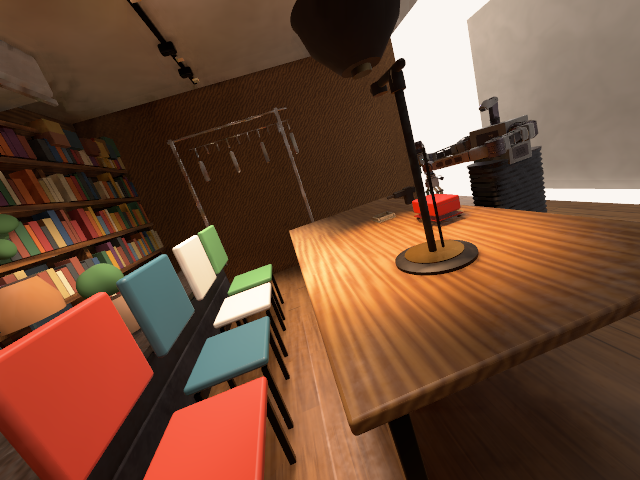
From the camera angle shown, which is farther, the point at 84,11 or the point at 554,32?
the point at 554,32

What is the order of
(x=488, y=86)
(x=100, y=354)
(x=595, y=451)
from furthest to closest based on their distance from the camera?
(x=488, y=86) → (x=595, y=451) → (x=100, y=354)

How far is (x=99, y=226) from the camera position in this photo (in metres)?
2.462

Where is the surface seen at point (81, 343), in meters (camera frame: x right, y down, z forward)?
(-0.764, 0.331, 0.814)

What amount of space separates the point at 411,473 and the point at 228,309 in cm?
167.0

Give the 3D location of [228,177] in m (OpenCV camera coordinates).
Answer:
(-1.331, -0.909, 3.695)

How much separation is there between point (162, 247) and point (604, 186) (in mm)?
5813

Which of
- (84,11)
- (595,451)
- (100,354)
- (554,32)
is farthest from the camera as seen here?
(554,32)

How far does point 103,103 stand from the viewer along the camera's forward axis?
3017 millimetres

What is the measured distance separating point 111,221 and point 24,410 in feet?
8.472

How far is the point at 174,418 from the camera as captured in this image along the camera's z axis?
43.14 inches

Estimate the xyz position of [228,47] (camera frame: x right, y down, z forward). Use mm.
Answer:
(-984, -2070, 2733)

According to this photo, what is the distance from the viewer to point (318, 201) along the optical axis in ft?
13.085

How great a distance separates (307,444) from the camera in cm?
132.4

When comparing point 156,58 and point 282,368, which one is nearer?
point 282,368

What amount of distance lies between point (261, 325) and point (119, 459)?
815 mm

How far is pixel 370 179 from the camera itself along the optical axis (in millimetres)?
4059

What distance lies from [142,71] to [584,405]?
4.196 metres

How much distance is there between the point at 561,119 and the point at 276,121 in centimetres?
385.4

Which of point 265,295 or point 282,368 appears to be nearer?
point 282,368

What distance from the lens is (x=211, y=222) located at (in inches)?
148.84

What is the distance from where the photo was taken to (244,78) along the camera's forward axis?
3.476 metres

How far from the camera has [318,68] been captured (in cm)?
360.7
